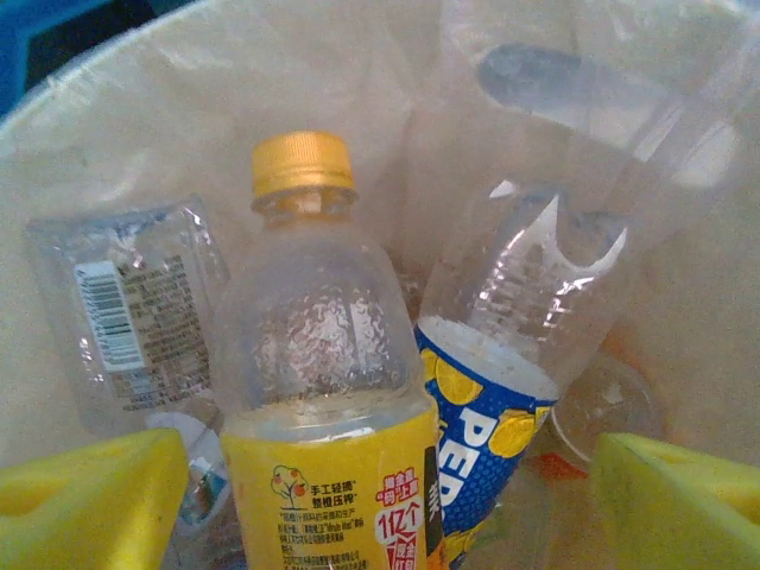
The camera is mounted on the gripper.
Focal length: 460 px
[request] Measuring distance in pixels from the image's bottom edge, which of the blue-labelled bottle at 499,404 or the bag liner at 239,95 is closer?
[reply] The blue-labelled bottle.
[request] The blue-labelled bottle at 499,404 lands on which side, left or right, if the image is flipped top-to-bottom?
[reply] Right.
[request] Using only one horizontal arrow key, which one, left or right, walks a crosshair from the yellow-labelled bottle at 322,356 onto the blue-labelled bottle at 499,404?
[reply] Right.
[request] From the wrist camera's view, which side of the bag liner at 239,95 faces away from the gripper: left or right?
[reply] Left.
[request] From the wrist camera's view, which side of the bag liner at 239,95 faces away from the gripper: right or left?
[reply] Left.
